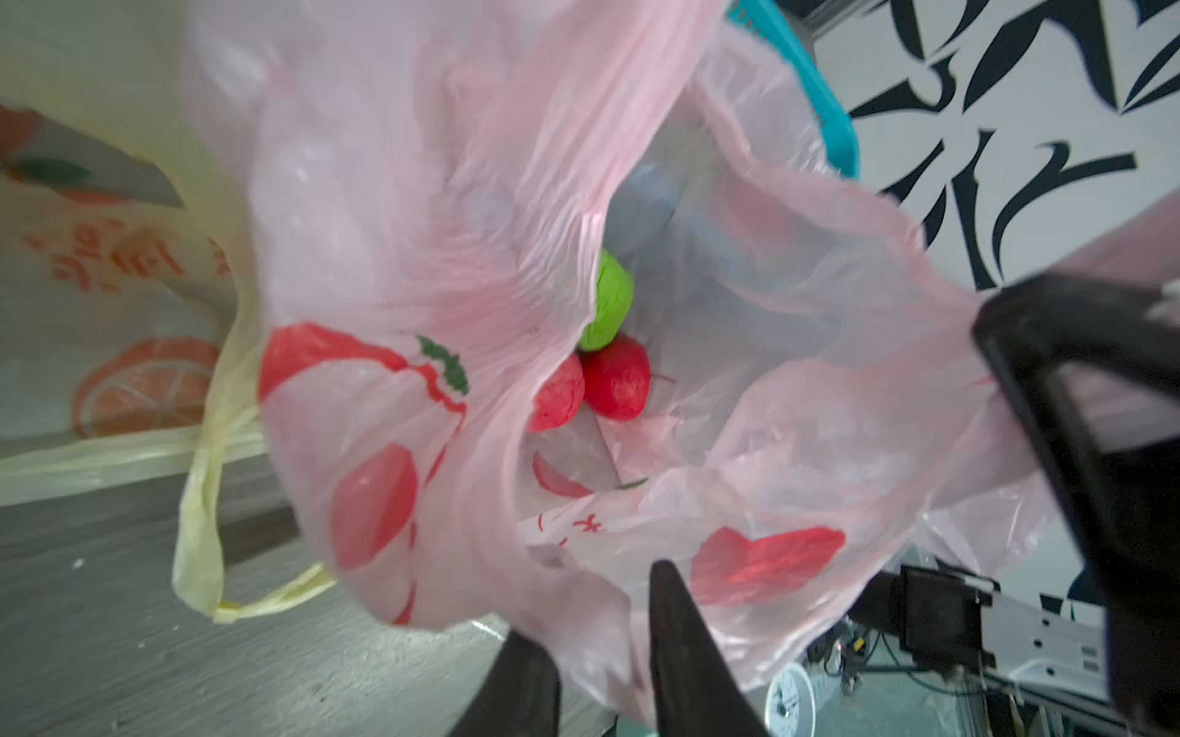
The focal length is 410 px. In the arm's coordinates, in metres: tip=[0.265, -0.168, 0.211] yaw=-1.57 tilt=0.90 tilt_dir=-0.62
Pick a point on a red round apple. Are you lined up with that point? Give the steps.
Red round apple: pixel (615, 382)
Where the gripper would land if it went straight down: (407, 506)
Gap right in the image ≈ 0.099 m
Gap up in the image ≈ 0.071 m
Image right, in the arm's axes = (cos(yaw), sin(yaw)) = (cos(-1.57), sin(-1.57)) = (0.001, -1.000)
Image up, in the arm's axes = (-sin(yaw), cos(yaw)) = (1.000, 0.001)
Move = gap right · image right + gap up · image up = 0.099 · (0.001, -1.000) + 0.071 · (1.000, 0.001) = (0.071, -0.099) m
Goal = tip + move = (0.265, -0.168) + (0.071, -0.099) = (0.336, -0.267) m
Distance to move = √(0.071² + (-0.099)²) = 0.122 m
Lined up (within 0.02 m)? 0.122 ≥ 0.02, so no
